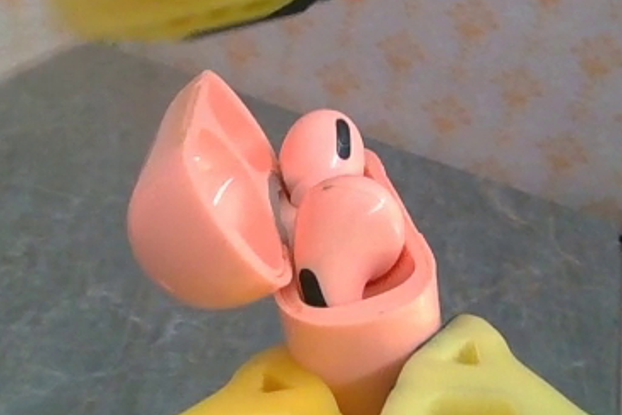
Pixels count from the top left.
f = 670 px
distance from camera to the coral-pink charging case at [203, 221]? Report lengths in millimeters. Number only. 73
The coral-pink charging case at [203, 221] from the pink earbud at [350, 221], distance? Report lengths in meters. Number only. 0.020
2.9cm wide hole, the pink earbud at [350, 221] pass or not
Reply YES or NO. YES
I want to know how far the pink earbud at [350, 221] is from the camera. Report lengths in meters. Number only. 0.084
